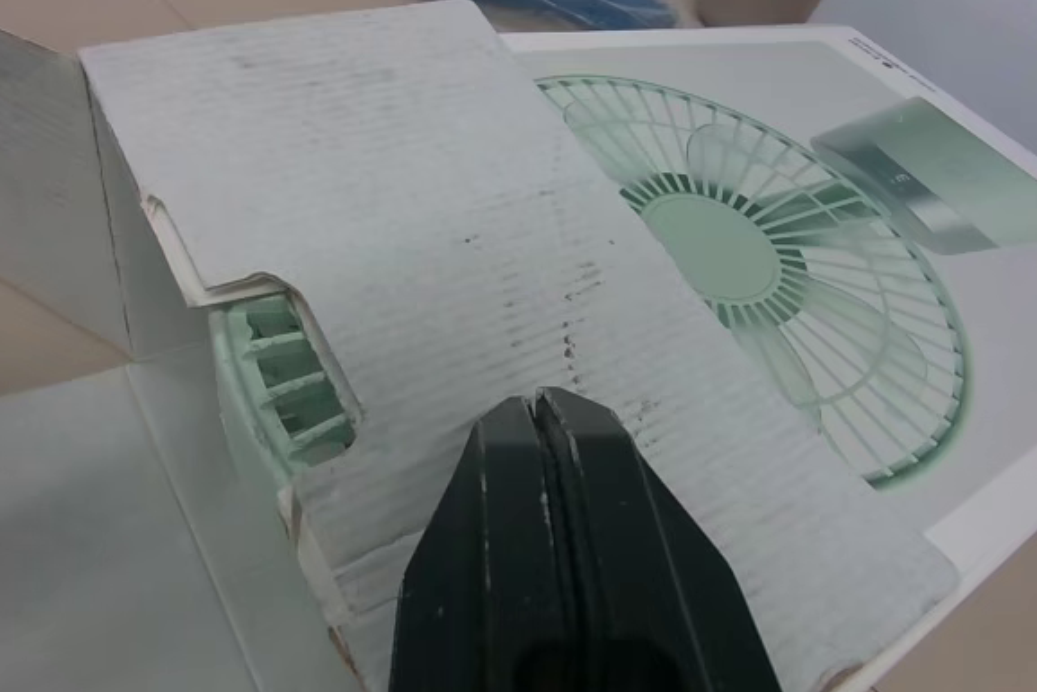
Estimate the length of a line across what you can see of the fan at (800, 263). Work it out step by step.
Physical size ≈ 10.6 cm
Opposite edges: (646, 82), (947, 435)
Size in pixels = √((947 − 646)² + (435 − 82)²) = 464 px
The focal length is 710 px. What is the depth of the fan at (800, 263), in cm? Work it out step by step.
Distance from the camera = focal length × physical size ÷ size in pixels = 710 × 10.6 ÷ 464 = 16.2 cm
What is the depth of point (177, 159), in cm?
11.4
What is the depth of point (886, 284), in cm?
15.3
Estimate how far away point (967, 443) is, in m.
0.130
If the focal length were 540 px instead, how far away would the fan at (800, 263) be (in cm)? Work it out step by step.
Distance from the camera = focal length × physical size ÷ size in pixels = 540 × 10.6 ÷ 464 = 12.3 cm
